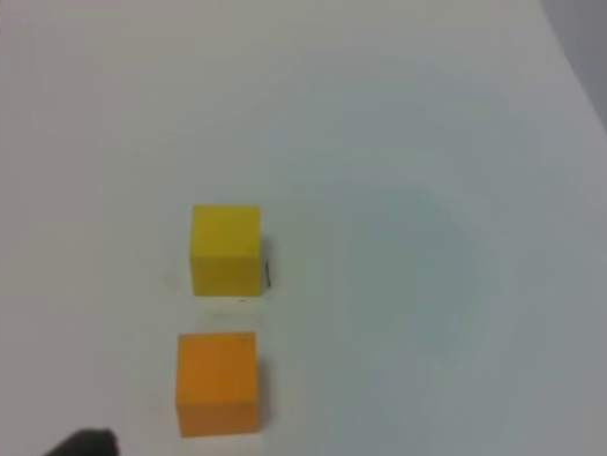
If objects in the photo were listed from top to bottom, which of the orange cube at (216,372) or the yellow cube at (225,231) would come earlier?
the yellow cube
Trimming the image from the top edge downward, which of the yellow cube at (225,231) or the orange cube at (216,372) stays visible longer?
the orange cube
